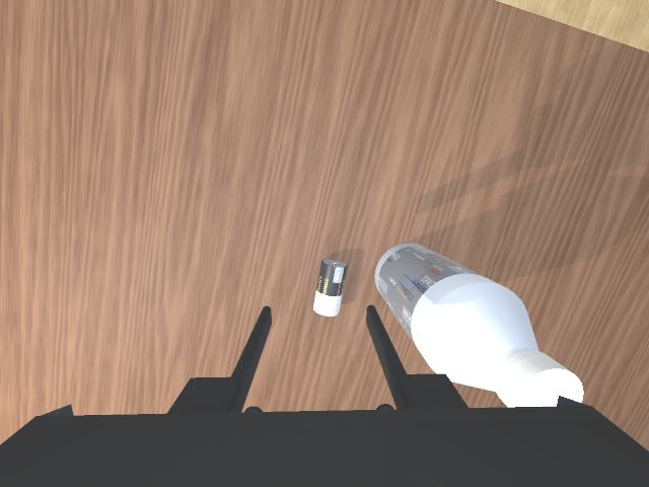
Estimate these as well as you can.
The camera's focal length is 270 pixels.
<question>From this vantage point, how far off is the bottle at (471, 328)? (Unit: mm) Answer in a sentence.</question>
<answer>The camera is separated from the bottle at (471, 328) by 144 mm.</answer>
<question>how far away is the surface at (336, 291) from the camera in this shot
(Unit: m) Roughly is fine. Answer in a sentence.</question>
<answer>Along the camera's viewing axis, the surface at (336, 291) is 0.26 m out.</answer>
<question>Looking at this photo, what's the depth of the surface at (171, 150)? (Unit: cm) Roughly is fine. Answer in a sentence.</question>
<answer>The z-distance from the camera to the surface at (171, 150) is 25 cm.</answer>
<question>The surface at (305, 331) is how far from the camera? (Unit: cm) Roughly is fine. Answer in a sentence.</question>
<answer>The distance between the lens and the surface at (305, 331) is 29 cm.</answer>
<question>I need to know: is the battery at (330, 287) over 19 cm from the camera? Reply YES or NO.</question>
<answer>YES</answer>
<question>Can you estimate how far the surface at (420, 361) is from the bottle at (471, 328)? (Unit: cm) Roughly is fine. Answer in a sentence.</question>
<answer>The distance separating the bottle at (471, 328) and the surface at (420, 361) is roughly 19 cm.</answer>
